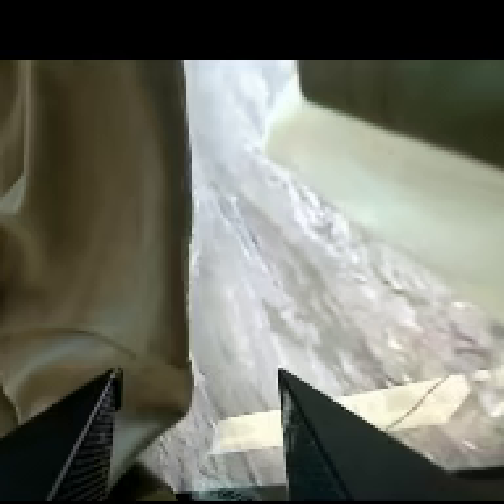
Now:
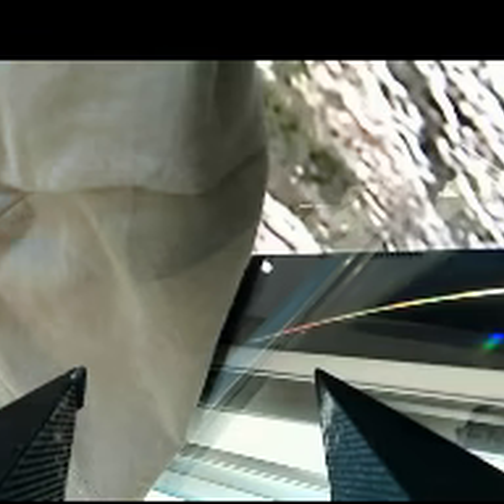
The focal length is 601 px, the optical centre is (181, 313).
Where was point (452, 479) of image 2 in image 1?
on the gripper
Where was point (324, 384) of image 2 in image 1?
on the gripper
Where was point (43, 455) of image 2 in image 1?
on the gripper
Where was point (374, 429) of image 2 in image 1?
on the gripper
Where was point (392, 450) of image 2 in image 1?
on the gripper
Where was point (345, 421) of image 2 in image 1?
on the gripper
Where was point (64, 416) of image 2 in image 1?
on the gripper
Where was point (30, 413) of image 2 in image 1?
on the gripper
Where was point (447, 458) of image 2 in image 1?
on the gripper
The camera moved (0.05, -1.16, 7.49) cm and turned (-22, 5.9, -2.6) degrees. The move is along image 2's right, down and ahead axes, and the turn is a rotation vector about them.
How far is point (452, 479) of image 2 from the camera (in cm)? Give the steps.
Same point in image 1: it moves with the camera, so can't triangulate
Depth by eye ~ 10.6 cm
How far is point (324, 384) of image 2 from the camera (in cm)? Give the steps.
Same point in image 1: it moves with the camera, so can't triangulate
Depth by eye ~ 15.7 cm
